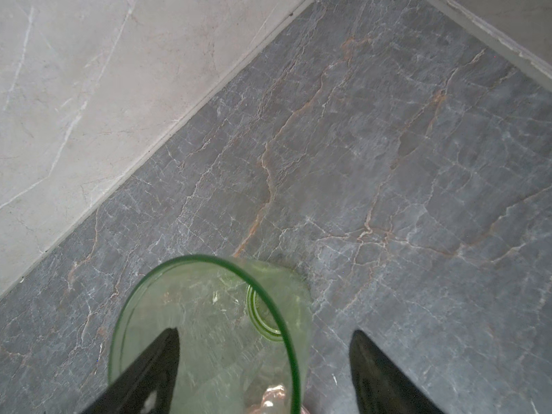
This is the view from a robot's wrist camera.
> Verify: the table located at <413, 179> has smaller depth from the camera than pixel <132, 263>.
yes
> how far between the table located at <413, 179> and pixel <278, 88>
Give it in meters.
0.161 m
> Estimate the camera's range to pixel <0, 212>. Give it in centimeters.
25.0 cm
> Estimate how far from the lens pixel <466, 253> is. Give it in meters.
0.188 m
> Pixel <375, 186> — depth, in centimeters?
21.3 cm
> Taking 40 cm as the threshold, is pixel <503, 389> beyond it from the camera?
no
